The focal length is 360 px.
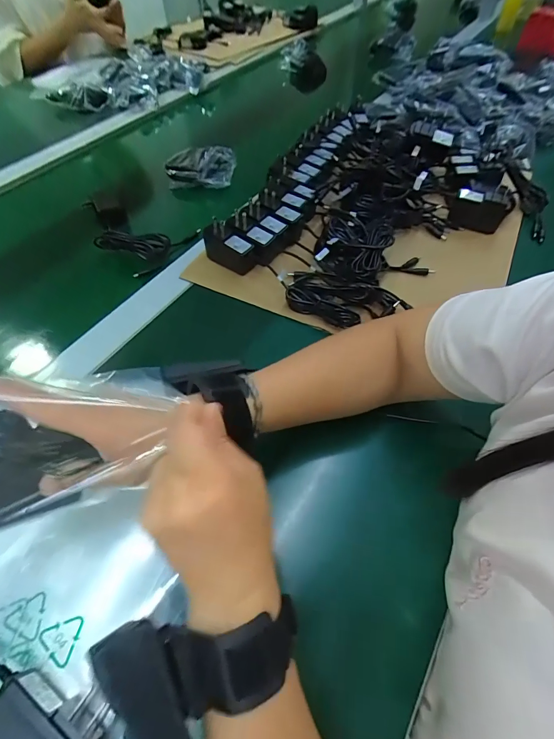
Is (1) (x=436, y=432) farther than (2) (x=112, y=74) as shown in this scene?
No

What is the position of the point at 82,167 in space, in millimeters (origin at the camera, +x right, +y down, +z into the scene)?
(-677, -703, 1259)

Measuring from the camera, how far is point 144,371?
392mm

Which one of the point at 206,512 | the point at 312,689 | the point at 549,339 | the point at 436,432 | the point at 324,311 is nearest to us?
the point at 206,512

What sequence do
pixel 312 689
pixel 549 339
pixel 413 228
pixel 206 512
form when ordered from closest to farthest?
1. pixel 206 512
2. pixel 549 339
3. pixel 312 689
4. pixel 413 228

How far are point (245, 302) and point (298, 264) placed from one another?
8.6 centimetres

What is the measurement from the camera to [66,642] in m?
0.261

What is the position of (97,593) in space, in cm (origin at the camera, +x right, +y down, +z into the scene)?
(-13.7, 17.1, 27.7)

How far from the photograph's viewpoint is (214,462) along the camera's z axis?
186mm

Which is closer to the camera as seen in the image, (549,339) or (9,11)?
(549,339)

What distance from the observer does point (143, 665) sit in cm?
17.4

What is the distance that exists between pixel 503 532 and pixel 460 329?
13.4 centimetres

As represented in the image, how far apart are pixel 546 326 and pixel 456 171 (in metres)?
0.466

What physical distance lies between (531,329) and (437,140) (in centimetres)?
49.1

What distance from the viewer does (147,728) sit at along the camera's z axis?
163mm

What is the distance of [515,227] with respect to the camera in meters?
0.539

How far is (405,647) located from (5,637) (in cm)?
29.2

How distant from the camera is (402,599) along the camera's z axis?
0.291 m

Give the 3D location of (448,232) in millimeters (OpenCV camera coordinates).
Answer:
(250, -200, 528)

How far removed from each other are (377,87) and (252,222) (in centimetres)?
65.8

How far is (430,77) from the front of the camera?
0.728 meters

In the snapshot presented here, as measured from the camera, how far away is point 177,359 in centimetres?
54.5

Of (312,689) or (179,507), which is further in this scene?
(312,689)
